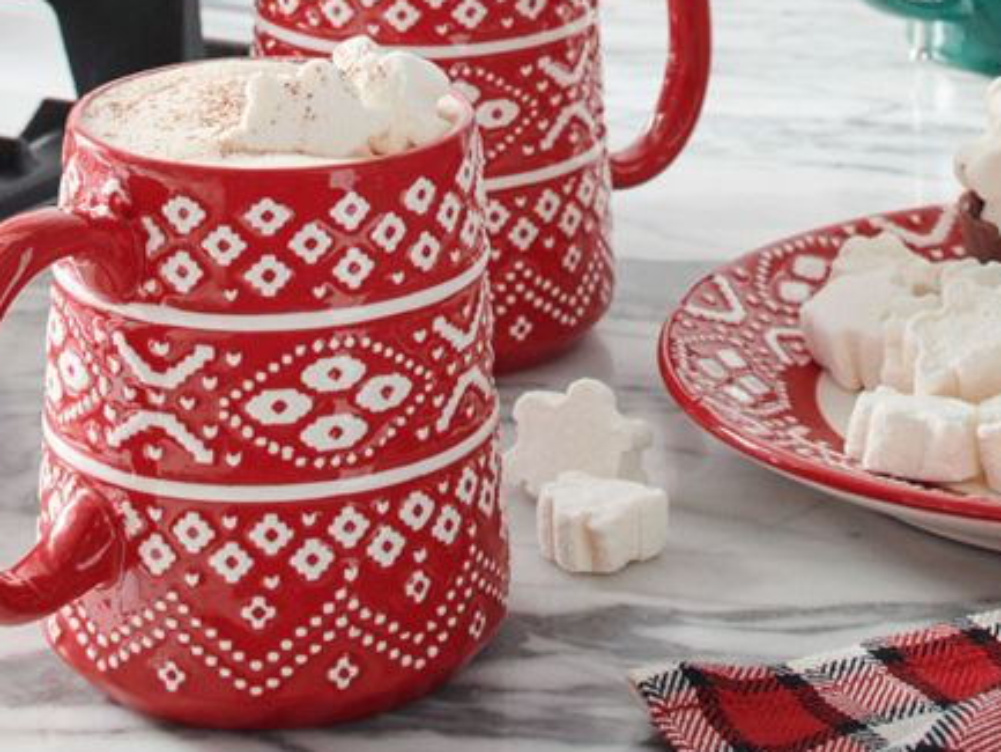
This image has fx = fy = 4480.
Looking at this photo, what's the depth of the second red mug near column 505, row 72? Measure in centimeters. A rough figure will do. Don't use digits. Ninety-nine centimetres
Looking at this photo, what's the depth of the red mug near column 236, row 431? Measure in centimeters. A rough figure will do. Don't use digits. Eighty-four centimetres
I'm trying to tell which is farther from the camera, the spot at pixel column 234, row 406 or the spot at pixel column 962, row 52. The spot at pixel column 962, row 52
is the spot at pixel column 112, row 112 closer than 100 centimetres to the camera
Write 1 for yes and 0 for no. 1
Could you tell me how far apart the second red mug near column 505, row 72 and the red mug near column 236, row 431 really are? Measure in centimeters. A rough figure will do. Don't use digits. Seventeen centimetres
